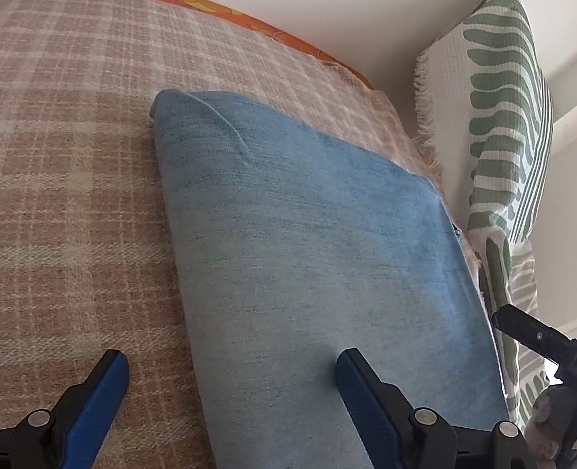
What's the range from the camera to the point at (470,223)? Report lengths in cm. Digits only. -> 47.9
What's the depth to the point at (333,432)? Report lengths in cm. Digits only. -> 10.4
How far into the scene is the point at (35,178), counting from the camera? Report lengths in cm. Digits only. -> 11.2
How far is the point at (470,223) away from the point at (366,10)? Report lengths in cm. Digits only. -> 40.3
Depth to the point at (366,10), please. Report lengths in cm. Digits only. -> 44.8
